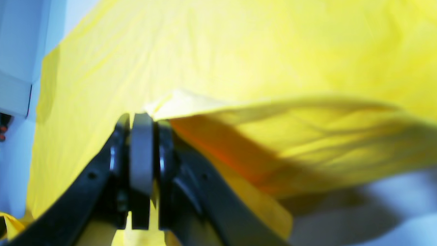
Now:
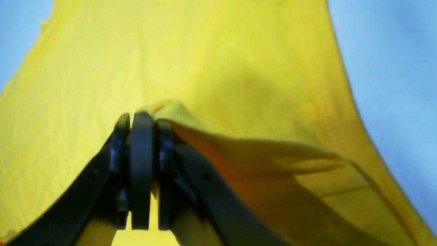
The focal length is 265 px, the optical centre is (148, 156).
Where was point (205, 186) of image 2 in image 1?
on the gripper
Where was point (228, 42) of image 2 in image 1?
out of view
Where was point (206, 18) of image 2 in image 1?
out of view
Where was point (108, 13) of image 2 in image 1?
out of view
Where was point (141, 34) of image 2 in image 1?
out of view
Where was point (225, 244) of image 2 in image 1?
on the gripper
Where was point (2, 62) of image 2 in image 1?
[79, 1]
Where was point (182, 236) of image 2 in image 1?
on the gripper
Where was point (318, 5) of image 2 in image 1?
out of view
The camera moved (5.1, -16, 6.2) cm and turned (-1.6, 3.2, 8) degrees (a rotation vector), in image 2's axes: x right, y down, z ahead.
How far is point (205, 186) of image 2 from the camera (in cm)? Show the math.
Same point in image 1: it moves with the camera, so can't triangulate
Estimated depth ≈ 7.8 cm
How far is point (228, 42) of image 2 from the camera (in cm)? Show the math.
Same point in image 1: out of view, so can't triangulate
Estimated depth ≈ 17.7 cm
